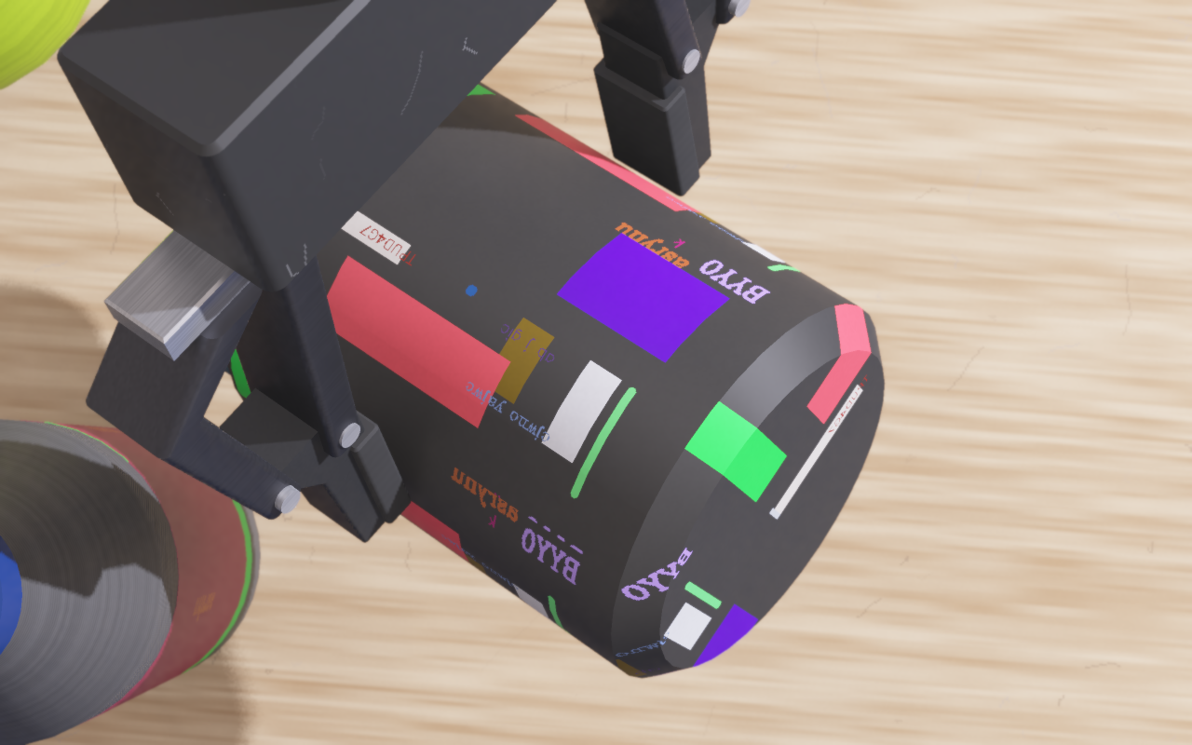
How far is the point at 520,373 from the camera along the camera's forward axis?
41.2 cm

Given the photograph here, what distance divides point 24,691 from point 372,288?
93mm

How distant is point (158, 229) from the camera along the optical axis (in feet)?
1.86

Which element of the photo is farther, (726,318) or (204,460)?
(726,318)

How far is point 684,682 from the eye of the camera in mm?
563

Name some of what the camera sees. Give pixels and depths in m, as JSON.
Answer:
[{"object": "jar", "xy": [598, 386], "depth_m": 0.406}]

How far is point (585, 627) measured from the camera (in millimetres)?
421

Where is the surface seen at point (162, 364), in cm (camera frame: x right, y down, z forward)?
(-6.5, -0.1, 35.9)

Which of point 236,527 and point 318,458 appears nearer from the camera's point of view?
point 318,458

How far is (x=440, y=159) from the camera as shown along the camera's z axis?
17.07 inches

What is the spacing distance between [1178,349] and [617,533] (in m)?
0.21

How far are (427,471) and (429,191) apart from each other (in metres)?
0.05

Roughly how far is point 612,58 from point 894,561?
0.583 feet

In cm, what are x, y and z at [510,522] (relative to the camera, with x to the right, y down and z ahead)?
(-1.5, 2.6, 41.8)

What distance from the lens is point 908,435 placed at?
565 mm

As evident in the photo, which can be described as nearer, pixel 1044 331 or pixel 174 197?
pixel 174 197

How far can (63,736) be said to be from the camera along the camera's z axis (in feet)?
1.85

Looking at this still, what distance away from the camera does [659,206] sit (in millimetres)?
434
